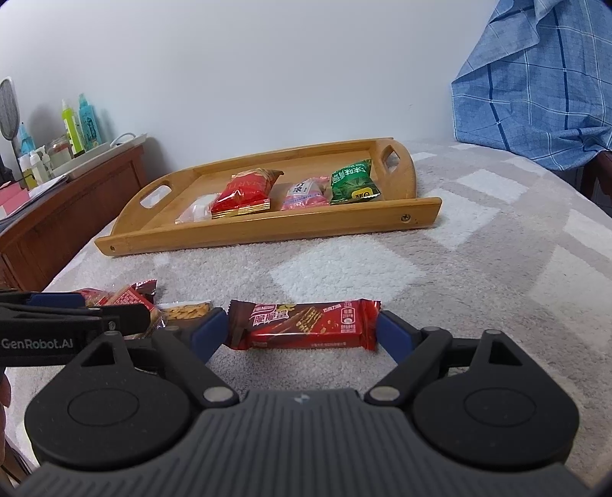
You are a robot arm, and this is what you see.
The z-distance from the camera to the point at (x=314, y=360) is 5.9 in.
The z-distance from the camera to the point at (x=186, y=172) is 18.5 in.
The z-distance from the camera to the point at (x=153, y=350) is 3.1 in.
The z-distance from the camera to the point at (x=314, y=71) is 22.6 in.
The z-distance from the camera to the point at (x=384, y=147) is 14.2 in.
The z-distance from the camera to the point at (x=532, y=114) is 17.3 in.
